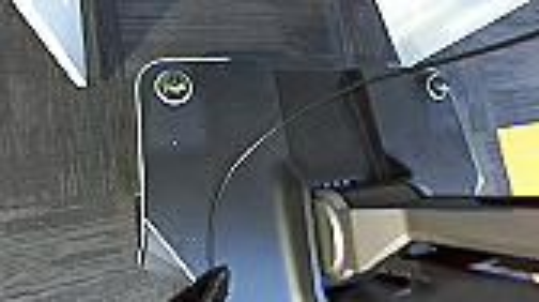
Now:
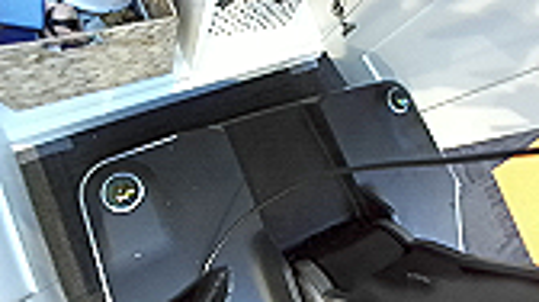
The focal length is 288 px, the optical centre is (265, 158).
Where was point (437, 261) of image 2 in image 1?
[455, 200]
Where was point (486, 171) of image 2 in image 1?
hidden
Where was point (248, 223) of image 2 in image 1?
[276, 147]
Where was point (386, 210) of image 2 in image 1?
[408, 172]
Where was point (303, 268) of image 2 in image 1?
[322, 192]
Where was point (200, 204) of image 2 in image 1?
[238, 119]
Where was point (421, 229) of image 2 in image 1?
hidden
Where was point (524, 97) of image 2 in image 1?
out of view
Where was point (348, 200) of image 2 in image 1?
[371, 163]
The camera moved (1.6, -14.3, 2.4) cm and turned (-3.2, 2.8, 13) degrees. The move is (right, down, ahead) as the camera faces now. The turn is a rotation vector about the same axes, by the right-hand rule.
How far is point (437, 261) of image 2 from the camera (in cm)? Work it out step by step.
Same point in image 1: (455, 200)
Lens distortion: small
With the camera's turn undone = (455, 200) rotated by (3.2, -2.8, -13) degrees = (438, 142)
Parallax in y = 142 - 261 = -119 px
Pixels from centre = 142 - 158 = -16 px
Depth = (focal length * move down - pixels from centre * move ahead) / parallax = (288 * (-14.3) - (-16) * 2.4) / (-119) = (-4118.4 - (-38.4)) / (-119) = -4080 / (-119) = 34.3 cm
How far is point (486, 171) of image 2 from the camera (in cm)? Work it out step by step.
Same point in image 1: hidden, so can't triangulate
Depth by eye ≈ 105.8 cm
